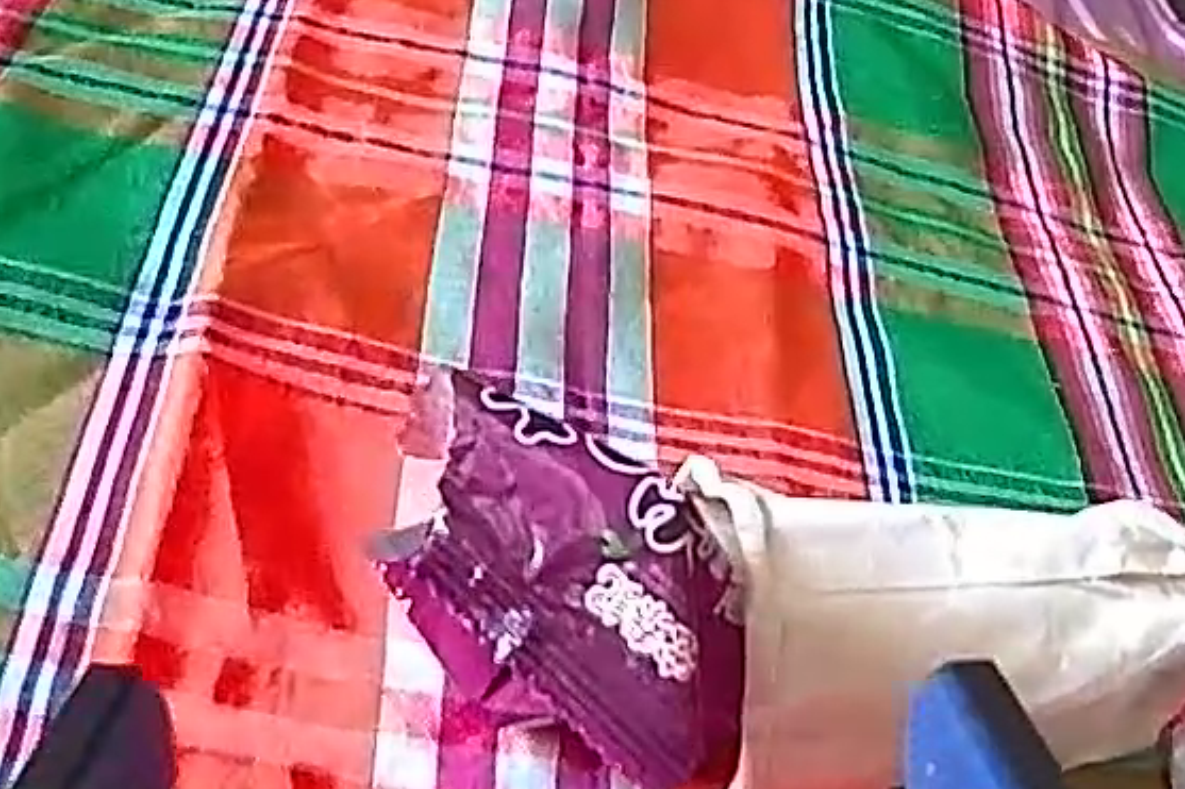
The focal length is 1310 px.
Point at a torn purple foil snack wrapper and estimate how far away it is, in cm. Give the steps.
Position in the image: (569, 590)
Opposite edges: (424, 527), (741, 656)
Span in pixels = √((741 - 424)² + (656 - 527)²) = 342 px
True span ≈ 4.2 cm
Depth = focal length · true span / span in pixels = 1310 · 4.2 / 342 = 16.1 cm
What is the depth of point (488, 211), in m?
0.256
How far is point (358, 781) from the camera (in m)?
0.167
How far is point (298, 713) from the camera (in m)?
0.172
